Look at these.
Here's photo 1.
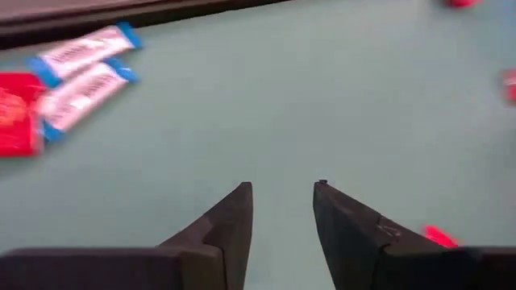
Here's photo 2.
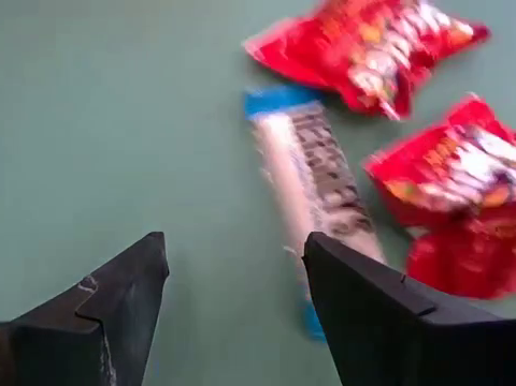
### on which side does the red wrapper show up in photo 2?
right

